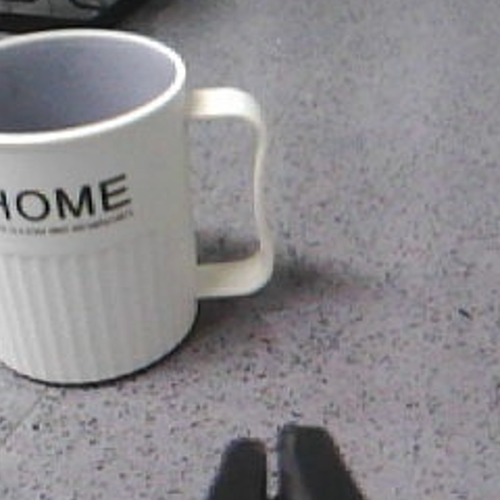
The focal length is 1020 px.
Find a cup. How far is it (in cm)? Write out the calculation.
Pixel: (13, 98)
Edge pixels: (65, 32), (162, 355)
Apparent size = √((162 - 65)² + (355 - 32)²) = 337 px
Real size ≈ 11.5 cm
Depth = focal length · real size / apparent size = 1020 · 11.5 / 337 = 34.8 cm
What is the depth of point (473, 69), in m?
0.54
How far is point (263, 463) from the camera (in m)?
0.11
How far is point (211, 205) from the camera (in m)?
0.44
